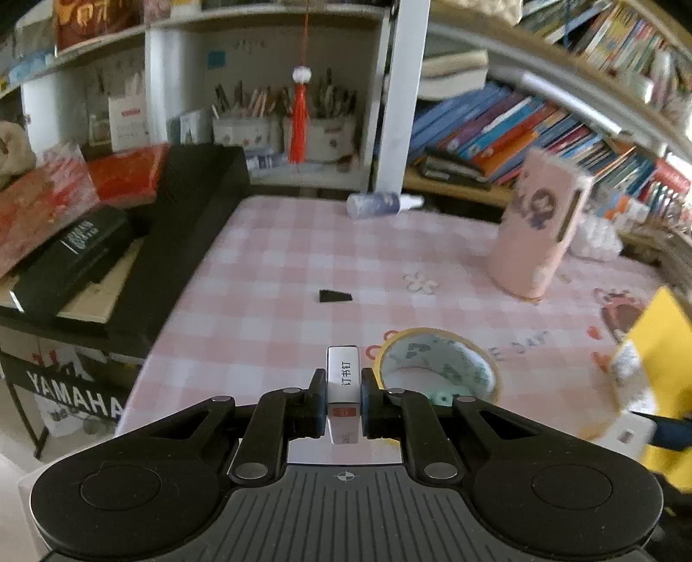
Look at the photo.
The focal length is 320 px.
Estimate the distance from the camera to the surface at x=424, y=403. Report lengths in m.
0.090
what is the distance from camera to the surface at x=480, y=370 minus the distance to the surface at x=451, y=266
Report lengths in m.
-0.161
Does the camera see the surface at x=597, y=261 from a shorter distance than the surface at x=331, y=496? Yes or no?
no
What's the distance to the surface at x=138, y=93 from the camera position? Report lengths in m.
0.419
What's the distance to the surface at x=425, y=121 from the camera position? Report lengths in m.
0.471
